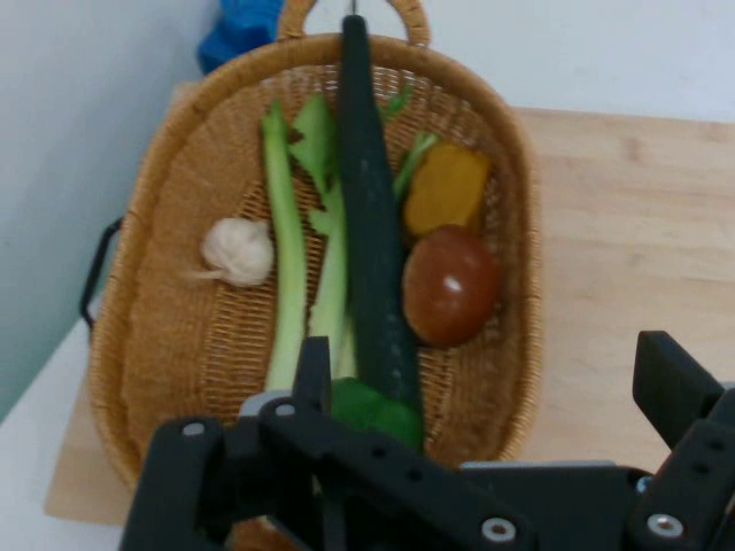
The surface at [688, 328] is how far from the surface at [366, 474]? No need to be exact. Estimated: 43 centimetres.
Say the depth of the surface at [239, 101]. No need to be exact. I'd say 52 centimetres.
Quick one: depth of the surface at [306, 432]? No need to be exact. I'd estimate 13 centimetres.
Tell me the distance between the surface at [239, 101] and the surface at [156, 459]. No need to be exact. I'd say 44 centimetres.
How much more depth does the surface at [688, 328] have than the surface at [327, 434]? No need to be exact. Approximately 36 centimetres.
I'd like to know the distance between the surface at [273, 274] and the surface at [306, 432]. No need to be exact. approx 38 centimetres
